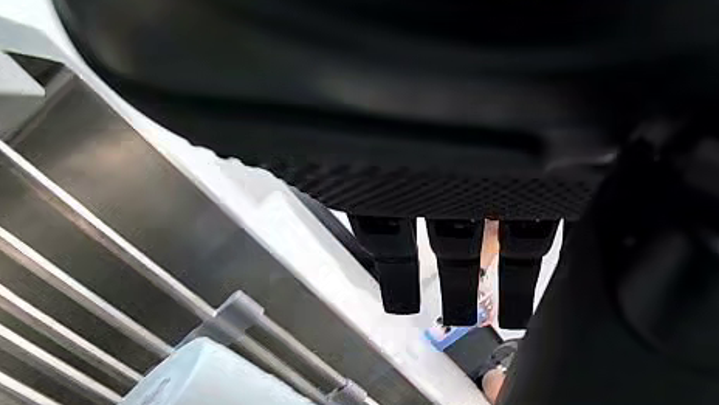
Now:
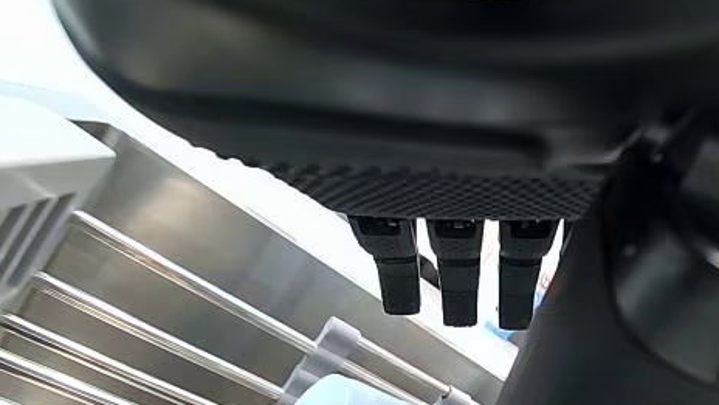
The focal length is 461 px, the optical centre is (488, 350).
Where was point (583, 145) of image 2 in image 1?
on the gripper
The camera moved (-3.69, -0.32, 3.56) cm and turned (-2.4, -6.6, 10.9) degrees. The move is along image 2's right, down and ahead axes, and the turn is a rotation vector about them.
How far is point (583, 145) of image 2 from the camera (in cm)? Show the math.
In image 1: it moves with the camera, so can't triangulate
Depth by eye ≈ 4.9 cm
